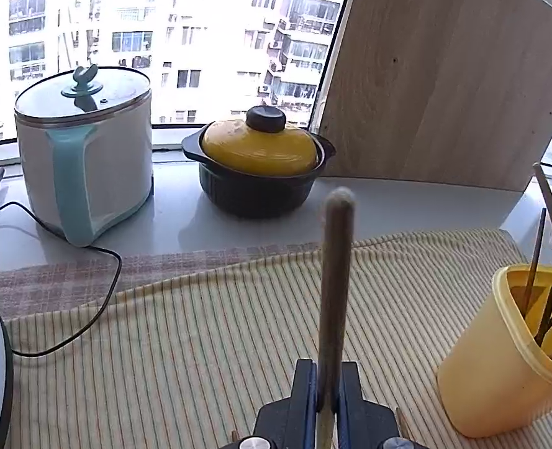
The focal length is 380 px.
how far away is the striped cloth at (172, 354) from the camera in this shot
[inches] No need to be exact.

12 inches

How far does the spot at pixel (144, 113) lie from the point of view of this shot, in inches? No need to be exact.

16 inches

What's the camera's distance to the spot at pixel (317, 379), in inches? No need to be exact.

4 inches

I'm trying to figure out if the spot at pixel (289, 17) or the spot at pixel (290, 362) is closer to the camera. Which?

The spot at pixel (290, 362)

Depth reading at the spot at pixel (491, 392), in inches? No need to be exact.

10 inches

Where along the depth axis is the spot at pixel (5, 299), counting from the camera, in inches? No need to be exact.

13 inches

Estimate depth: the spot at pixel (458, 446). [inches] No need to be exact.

11 inches

